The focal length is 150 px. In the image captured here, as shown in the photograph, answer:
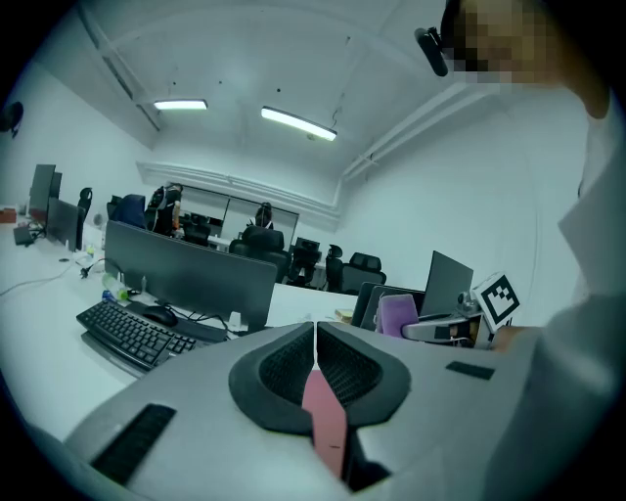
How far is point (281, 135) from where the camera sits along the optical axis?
8.569ft

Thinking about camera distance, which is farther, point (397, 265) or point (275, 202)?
point (275, 202)

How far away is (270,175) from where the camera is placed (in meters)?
2.90

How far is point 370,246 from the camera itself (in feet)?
7.58

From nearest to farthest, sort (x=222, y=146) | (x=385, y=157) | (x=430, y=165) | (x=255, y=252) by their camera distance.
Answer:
(x=255, y=252), (x=430, y=165), (x=385, y=157), (x=222, y=146)

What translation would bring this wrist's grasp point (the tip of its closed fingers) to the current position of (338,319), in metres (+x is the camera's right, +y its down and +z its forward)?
(0.126, 0.316, 0.624)

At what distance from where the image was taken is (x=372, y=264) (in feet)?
5.22

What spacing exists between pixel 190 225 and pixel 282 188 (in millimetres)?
1830

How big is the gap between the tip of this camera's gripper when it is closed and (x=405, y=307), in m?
0.19

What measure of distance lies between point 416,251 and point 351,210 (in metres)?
1.92

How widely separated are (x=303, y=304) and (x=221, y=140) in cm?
384.9

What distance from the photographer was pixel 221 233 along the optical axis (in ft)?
10.59

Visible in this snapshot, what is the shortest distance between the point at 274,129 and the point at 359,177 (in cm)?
209.2

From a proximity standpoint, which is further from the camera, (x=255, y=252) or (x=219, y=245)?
(x=219, y=245)

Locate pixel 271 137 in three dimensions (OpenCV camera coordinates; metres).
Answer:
(-0.912, -2.441, 2.690)

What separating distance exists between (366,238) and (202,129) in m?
4.37

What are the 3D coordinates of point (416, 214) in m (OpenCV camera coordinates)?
(1.238, -0.425, 1.554)

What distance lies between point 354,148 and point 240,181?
244.1 cm

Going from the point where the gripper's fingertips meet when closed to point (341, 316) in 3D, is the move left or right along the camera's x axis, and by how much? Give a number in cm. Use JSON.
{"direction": "right", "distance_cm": 14.1}

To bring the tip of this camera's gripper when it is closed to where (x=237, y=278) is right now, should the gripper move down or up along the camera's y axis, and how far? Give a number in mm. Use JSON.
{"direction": "down", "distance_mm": 42}

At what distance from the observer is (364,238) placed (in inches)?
98.65

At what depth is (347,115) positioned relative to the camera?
1.93m

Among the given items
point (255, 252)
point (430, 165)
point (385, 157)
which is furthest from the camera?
point (385, 157)

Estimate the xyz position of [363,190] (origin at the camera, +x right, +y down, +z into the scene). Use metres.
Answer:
(1.034, -1.241, 2.867)

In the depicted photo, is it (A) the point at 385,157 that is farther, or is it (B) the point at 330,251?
(A) the point at 385,157

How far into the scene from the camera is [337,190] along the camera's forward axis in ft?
10.18

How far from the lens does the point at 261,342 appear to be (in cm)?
7.3
